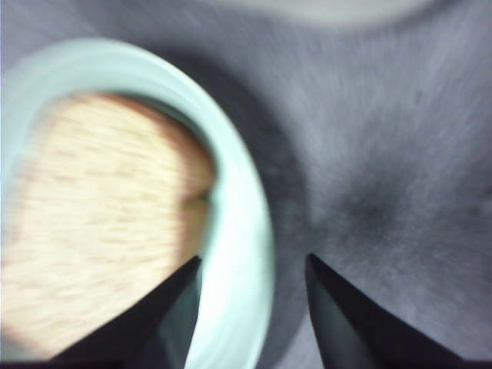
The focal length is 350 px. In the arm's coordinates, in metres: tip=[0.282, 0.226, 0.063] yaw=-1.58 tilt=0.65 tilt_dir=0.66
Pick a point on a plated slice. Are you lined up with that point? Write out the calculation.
Plated slice: pixel (99, 222)
Where the gripper would land if it went straight down: (286, 259)
Gap right in the picture ≈ -0.088 m
Gap up in the picture ≈ 0.015 m
Picture right, in the arm's axes = (cos(yaw), sin(yaw)) = (cos(-1.58), sin(-1.58)) = (-0.009, -1.000)
Picture up, in the arm's axes = (-sin(yaw), cos(yaw)) = (1.000, -0.009)
Move = gap right × picture right + gap up × picture up = -0.088 × (-0.009, -1.000) + 0.015 × (1.000, -0.009) = (0.016, 0.088) m
New position = tip + move = (0.282, 0.226) + (0.016, 0.088) = (0.298, 0.314) m
Length of the move = √(0.016² + 0.088²) = 0.089 m
Lined up (within 0.02 m)? 0.089 ≥ 0.02, so no
